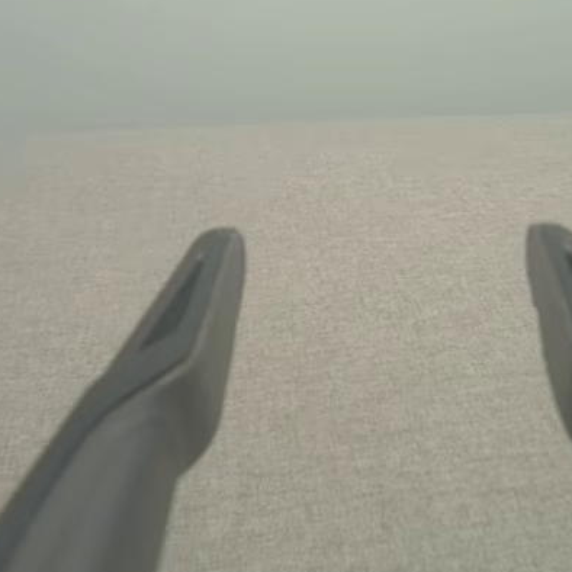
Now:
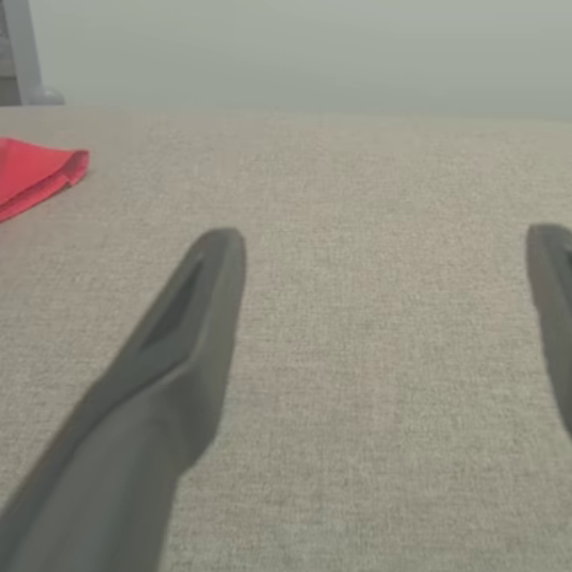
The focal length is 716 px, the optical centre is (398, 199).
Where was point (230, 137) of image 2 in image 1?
[50, 170]
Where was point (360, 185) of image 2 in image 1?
[202, 215]
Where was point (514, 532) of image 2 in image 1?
out of view
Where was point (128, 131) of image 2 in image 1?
out of view
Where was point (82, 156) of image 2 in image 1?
out of view
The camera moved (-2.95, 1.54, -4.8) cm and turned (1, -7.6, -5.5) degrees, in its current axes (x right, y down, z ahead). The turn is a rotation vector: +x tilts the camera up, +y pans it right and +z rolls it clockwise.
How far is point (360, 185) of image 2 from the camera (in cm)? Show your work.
In image 1: (202, 215)
Lens distortion: small
Corrected for the turn = (202, 215) rotated by (-1, 7.6, 5.5) degrees = (300, 213)
Shift in x = 300 - 360 = -60 px
Pixels from centre = 300 - 398 = -98 px
Depth = (focal length × move right - pixels from centre × move ahead) / shift = (716 × (-2.95) - (-98) × (-4.8)) / (-60) = (-2112.2 - 470.4) / (-60) = -2582.6 / (-60) = 43.0 cm
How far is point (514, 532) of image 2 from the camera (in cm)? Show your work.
In image 1: out of view, so can't triangulate
Estimated depth ≈ 24.1 cm
